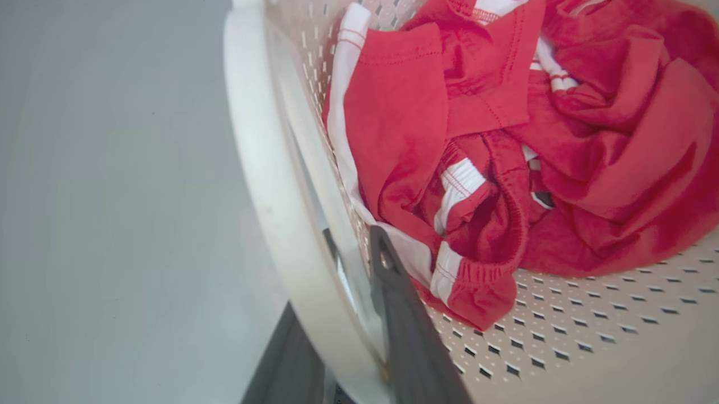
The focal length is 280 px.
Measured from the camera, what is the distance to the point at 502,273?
0.167 m

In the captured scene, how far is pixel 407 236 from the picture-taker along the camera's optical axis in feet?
0.642

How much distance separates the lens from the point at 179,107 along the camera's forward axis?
197 mm

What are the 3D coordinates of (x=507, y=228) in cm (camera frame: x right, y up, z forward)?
(9.6, -1.7, 18.0)

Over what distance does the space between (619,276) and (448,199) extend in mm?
122

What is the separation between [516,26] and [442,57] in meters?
0.060

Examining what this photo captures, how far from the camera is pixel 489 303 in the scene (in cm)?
17.1

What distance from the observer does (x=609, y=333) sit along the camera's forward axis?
0.137 meters

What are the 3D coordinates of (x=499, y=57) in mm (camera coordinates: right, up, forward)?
(90, 93, 181)

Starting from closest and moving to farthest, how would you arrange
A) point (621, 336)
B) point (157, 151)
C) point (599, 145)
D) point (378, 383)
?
point (378, 383) < point (621, 336) < point (599, 145) < point (157, 151)

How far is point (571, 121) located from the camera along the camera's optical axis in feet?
0.629

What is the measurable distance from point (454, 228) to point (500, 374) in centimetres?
8.9

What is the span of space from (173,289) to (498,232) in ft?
0.764

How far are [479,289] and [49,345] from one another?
1.015 ft

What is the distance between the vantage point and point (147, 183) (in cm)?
19.6

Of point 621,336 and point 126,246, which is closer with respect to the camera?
point 621,336

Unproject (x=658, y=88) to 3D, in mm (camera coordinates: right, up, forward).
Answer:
(187, 71, 169)

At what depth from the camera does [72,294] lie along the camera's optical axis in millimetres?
192

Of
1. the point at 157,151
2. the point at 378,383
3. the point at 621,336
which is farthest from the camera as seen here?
the point at 157,151

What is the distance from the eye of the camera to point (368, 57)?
168 mm

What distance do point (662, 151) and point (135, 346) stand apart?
15.03 inches

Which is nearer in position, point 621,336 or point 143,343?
point 621,336

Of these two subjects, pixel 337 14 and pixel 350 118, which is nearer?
pixel 337 14
